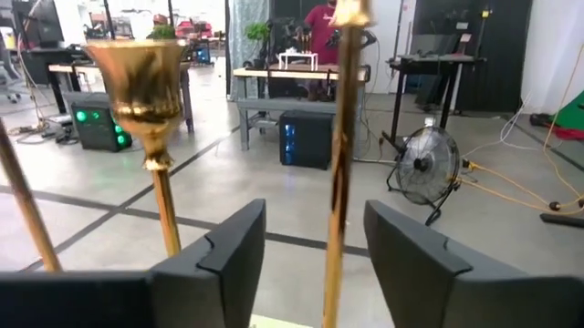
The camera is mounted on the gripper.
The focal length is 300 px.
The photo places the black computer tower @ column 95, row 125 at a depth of 3082 millimeters.
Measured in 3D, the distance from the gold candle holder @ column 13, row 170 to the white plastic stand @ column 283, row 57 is 2850 millimeters.
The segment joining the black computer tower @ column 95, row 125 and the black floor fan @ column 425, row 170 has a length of 3184 millimeters.
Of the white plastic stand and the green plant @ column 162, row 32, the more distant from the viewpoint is the green plant.
